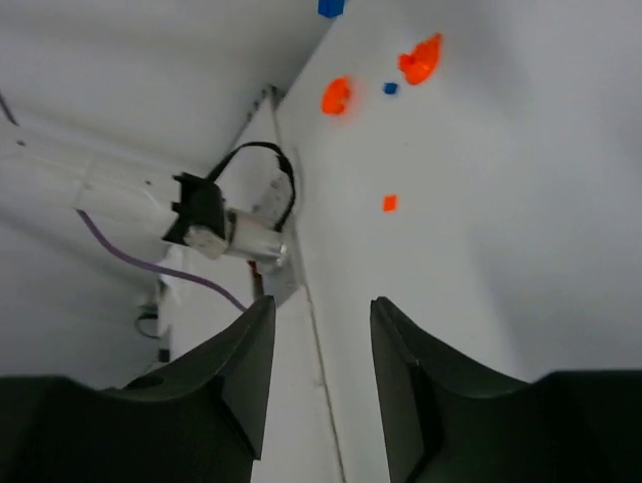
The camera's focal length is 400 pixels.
<question>how far away is the spot at pixel (467, 377) from the camera in this shot
I need it in inches. Format: JSON</question>
<answer>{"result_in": 2.9}</answer>
<question>how far away is the spot at pixel (328, 112) from the camera in this shot
I need it in inches. Format: JSON</question>
<answer>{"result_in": 21.1}</answer>
<question>how far away is the spot at pixel (78, 262) from the camera in this shot
I need it in inches. Format: JSON</question>
<answer>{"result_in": 43.8}</answer>
<question>how far away is the spot at pixel (541, 196) from the camera in this shot
I need it in inches. Format: JSON</question>
<answer>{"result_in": 11.5}</answer>
<question>how far away is the spot at pixel (265, 161) from the camera in this shot
I need it in inches. Format: JSON</question>
<answer>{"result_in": 26.8}</answer>
